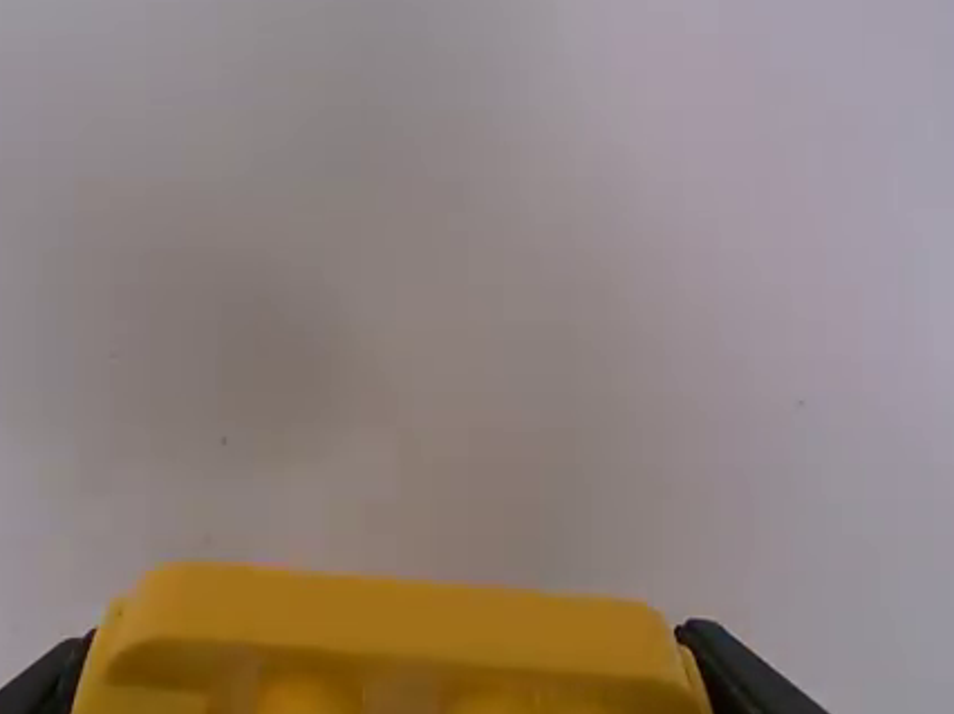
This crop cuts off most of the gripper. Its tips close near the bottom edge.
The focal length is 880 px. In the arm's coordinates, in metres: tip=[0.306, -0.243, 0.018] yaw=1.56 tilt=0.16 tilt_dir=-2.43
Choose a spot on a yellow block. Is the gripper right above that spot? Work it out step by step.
Yellow block: pixel (395, 612)
Going straight down, the gripper lands at: (384, 681)
Offset right in the image ~ 0.002 m
Offset up in the image ~ 0.016 m
Image right, in the arm's axes = (cos(yaw), sin(yaw)) = (cos(1.56), sin(1.56)) = (0.011, 1.000)
Image up, in the arm's axes = (-sin(yaw), cos(yaw)) = (-1.000, 0.011)
Move = offset right * image right + offset up * image up = 0.002 * (0.011, 1.000) + 0.016 * (-1.000, 0.011) = (-0.016, 0.002) m
Goal = tip + move = (0.306, -0.243) + (-0.016, 0.002) = (0.290, -0.241) m
Distance to move = sqrt((-0.016)**2 + 0.002**2) = 0.016 m
Lined up (within 0.02 m)? 0.016 < 0.02, so yes
